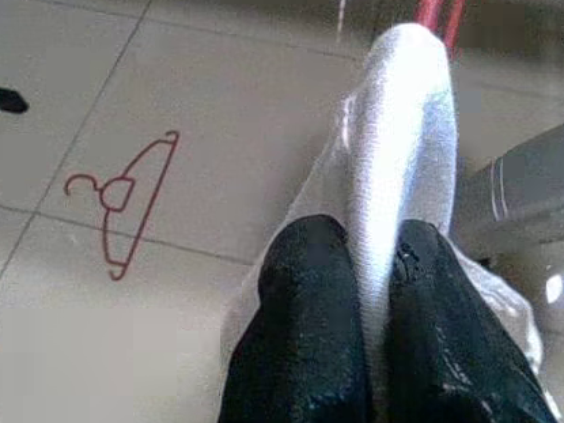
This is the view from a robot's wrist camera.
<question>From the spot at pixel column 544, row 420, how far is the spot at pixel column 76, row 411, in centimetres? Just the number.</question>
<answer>93.9</answer>
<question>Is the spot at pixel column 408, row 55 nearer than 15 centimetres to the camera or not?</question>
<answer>yes</answer>
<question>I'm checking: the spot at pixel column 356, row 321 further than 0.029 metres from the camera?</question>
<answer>yes</answer>
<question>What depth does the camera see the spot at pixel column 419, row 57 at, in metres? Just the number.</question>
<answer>0.094</answer>
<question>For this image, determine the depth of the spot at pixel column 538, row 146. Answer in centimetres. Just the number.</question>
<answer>47.6</answer>
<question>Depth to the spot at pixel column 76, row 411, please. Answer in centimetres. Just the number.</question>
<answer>88.2</answer>
